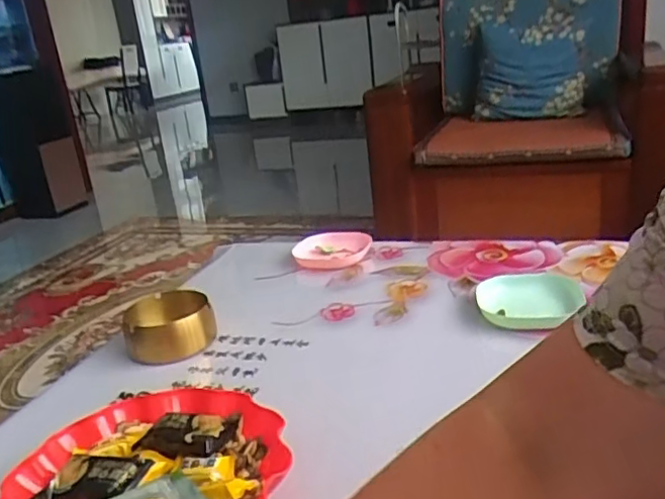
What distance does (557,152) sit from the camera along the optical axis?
179.2 centimetres

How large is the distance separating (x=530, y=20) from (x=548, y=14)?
6.5 cm

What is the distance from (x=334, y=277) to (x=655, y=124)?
112.3 centimetres

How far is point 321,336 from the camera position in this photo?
790 millimetres

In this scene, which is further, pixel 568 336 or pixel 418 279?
pixel 418 279

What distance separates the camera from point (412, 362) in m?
0.76

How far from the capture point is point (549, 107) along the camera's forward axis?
2.01 meters

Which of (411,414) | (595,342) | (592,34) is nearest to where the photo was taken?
(595,342)

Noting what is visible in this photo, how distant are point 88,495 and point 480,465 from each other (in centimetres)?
33.2

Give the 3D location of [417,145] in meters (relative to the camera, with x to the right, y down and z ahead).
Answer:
(0.264, -0.320, 1.881)

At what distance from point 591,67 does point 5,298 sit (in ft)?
7.55

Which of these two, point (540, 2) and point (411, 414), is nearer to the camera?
point (411, 414)

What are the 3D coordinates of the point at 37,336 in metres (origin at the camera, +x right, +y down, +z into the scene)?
(-0.958, 0.284, 1.980)

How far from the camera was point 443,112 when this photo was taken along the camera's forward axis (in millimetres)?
2239

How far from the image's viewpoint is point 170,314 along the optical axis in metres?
0.84

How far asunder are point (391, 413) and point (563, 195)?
1.16 metres

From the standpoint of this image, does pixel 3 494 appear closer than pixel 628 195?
Yes

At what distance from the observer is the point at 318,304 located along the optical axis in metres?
0.96

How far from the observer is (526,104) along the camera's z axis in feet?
6.63

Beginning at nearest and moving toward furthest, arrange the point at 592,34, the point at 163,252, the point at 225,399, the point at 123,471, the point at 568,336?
the point at 568,336, the point at 123,471, the point at 225,399, the point at 592,34, the point at 163,252

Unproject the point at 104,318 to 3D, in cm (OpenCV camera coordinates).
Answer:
(-77.5, 23.5, 207.0)

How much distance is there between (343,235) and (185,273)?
1496mm

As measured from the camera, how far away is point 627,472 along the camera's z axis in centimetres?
27.6
